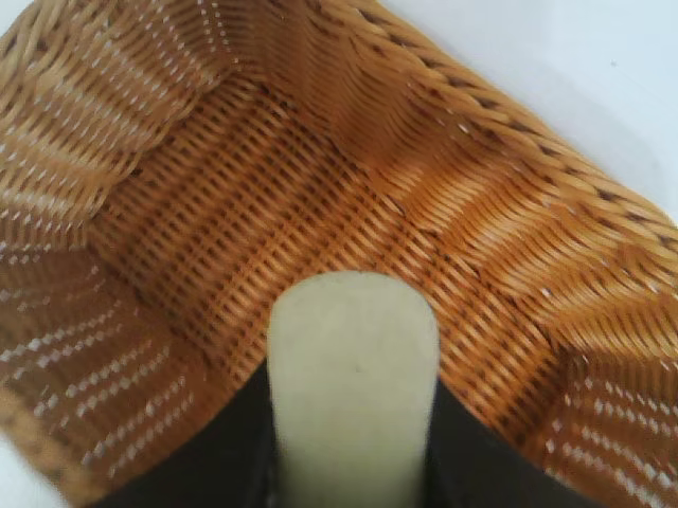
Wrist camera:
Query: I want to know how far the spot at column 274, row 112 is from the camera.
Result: 0.265 m.
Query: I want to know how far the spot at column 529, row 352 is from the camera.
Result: 0.249 m.
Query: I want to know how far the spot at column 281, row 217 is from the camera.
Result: 0.257 m.
